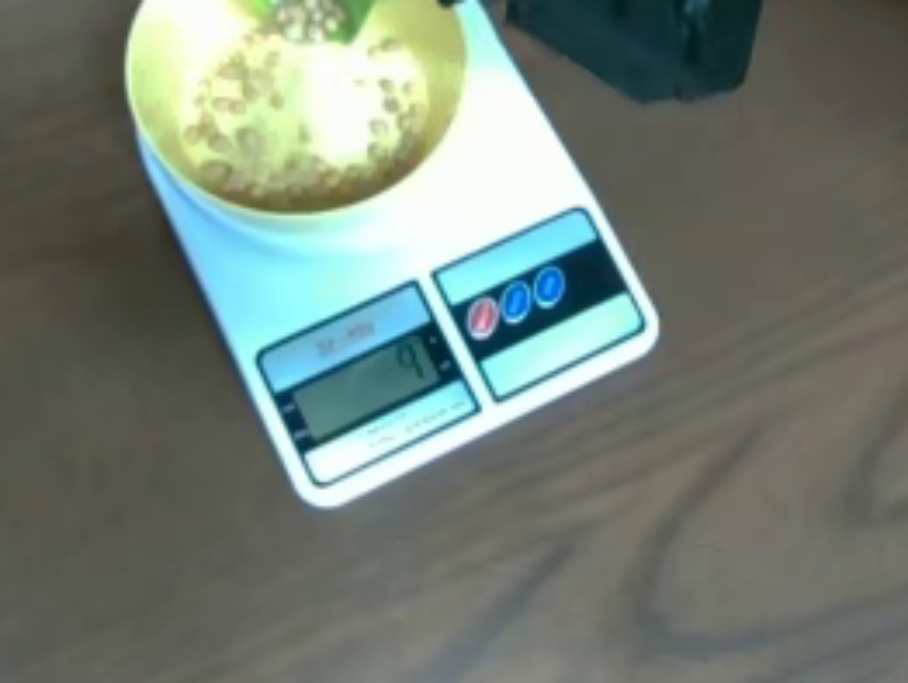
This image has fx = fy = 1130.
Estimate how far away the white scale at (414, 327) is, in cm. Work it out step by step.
Physical span ≈ 15.0 cm
Opposite edges: (227, 335), (572, 166)
Apparent span = √((572 − 227)² + (335 − 166)²) = 384 px
Depth = focal length × physical span ÷ apparent span = 1130 × 15.0 ÷ 384 = 44.1 cm
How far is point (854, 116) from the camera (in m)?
0.487
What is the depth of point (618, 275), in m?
0.435
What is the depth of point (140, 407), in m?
0.425
